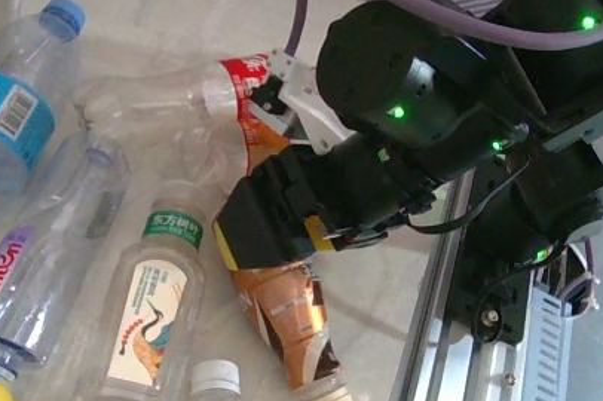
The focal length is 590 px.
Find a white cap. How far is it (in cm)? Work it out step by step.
Position in the image: (211, 375)
Edge pixels: (191, 377), (237, 376)
Size in the image = √((237 - 191)² + (377 - 376)²) = 46 px
Actual size ≈ 2.9 cm
Distance = focal length · actual size / size in the image = 590 · 2.9 / 46 = 37.2 cm
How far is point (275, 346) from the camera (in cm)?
39.3
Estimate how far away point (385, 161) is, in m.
0.337
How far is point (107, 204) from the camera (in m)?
0.401
